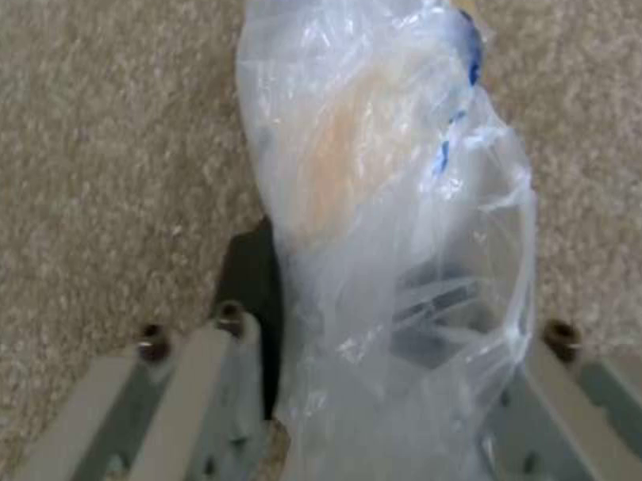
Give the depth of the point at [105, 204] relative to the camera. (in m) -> Approximately 0.143 meters.
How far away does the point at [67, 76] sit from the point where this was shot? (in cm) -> 14.8 centimeters or so.
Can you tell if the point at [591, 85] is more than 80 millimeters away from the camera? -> Yes
